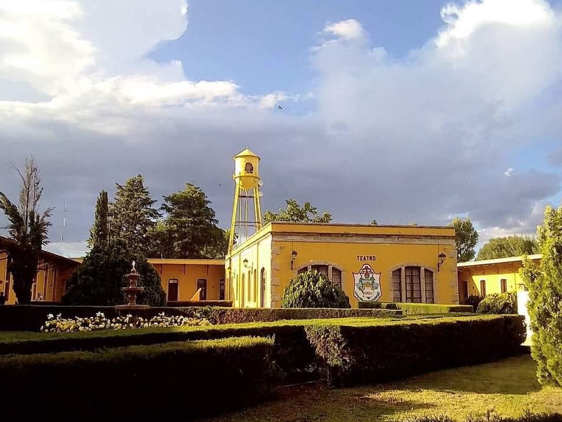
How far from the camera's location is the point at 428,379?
9187mm

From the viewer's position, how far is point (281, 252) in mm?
24001

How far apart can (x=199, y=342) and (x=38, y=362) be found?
2160mm

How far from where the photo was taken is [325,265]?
24.5 metres

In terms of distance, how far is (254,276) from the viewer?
2794 cm

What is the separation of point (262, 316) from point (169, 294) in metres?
25.4

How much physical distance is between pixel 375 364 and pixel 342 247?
1613 centimetres

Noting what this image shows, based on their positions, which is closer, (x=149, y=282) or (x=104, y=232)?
(x=149, y=282)

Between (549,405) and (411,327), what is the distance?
3.26 m

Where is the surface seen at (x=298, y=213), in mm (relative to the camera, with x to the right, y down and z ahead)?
(1753, 254, 50906)

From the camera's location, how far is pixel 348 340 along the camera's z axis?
8.57 metres

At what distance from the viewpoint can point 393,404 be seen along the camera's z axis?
23.7 feet

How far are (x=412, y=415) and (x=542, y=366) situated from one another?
6.14 feet

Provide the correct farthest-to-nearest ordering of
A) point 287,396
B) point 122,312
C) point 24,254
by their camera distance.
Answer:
point 24,254 > point 122,312 > point 287,396

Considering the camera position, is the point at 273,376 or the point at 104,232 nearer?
the point at 273,376

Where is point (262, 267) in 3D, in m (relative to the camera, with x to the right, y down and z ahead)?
(-0.96, 2.90, 26.04)

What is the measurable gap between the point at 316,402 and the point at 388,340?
2178 mm

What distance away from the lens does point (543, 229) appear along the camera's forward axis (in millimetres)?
7022

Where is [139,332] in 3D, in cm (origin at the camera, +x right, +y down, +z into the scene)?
(-229, 197, 822)

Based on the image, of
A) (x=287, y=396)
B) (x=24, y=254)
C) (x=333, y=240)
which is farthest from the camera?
(x=333, y=240)

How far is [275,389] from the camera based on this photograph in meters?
8.35

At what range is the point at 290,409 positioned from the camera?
6986mm
